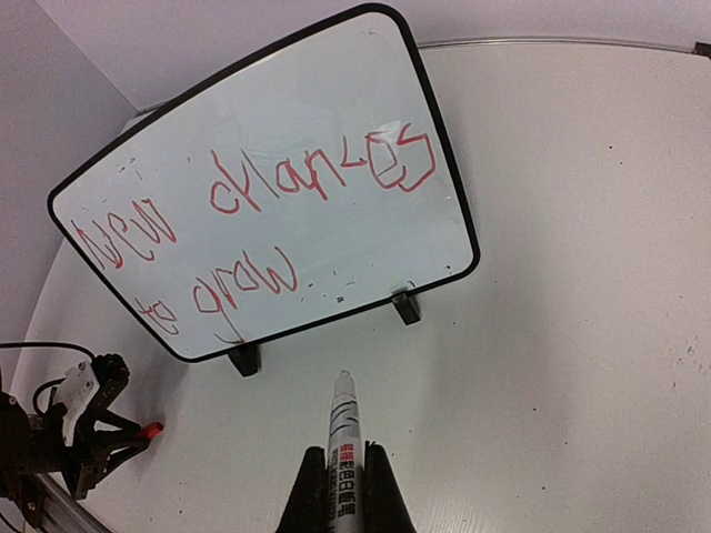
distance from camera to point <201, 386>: 36.2 cm
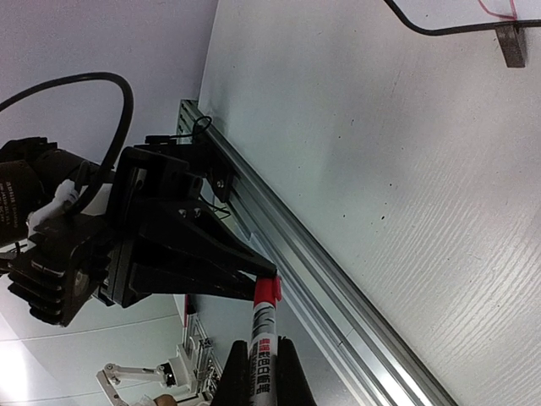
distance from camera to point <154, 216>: 15.0 cm
